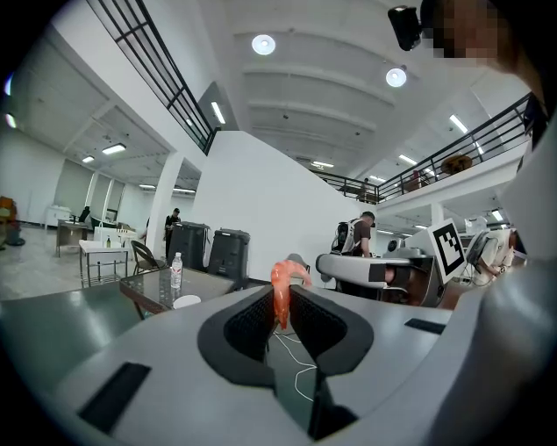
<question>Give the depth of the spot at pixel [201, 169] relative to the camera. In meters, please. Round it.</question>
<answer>2.75 m, roughly.</answer>
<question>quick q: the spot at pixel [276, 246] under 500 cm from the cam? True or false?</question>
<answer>True</answer>
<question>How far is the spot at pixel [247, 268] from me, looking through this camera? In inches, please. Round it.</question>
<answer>Looks like 101 in.</answer>
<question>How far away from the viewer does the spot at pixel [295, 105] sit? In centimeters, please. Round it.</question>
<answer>Approximately 398 cm.</answer>
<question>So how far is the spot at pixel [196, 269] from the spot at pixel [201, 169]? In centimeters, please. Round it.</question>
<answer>I get 222 cm.</answer>
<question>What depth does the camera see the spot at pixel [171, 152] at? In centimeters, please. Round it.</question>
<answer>Approximately 190 cm.</answer>
